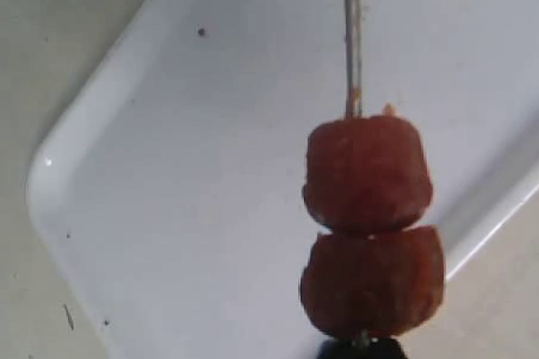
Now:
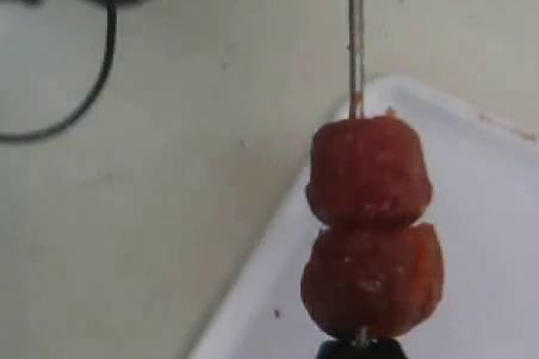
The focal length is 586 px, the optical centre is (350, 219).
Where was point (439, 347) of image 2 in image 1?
[383, 80]
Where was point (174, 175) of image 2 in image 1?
out of view
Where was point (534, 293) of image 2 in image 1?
[494, 28]
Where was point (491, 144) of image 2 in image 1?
out of view
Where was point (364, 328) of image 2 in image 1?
moved
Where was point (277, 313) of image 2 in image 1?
[202, 36]
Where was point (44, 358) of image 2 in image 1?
out of view
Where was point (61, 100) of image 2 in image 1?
out of view
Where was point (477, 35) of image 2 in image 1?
out of view
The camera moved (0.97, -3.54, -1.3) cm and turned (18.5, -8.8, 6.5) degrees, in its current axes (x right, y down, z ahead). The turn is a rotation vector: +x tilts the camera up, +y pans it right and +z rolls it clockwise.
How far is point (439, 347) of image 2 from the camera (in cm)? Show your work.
In image 1: (383, 80)
Lens distortion: small
With the camera's turn undone = (383, 80) rotated by (-18.5, 8.8, -6.5) degrees = (468, 263)
Parallax in y = 263 - 347 = -84 px
Pixels from centre = 263 - 219 = 44 px
Depth = (focal length · move down - pixels from centre · move ahead) / parallax = (586 · (-3.54) - 44 · (-1.3)) / (-84) = (-2074.44 - (-57.2)) / (-84) = -2017.24 / (-84) = 24.0 cm
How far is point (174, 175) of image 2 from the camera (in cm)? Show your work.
In image 1: out of view, so can't triangulate
Depth ≈ 40.4 cm
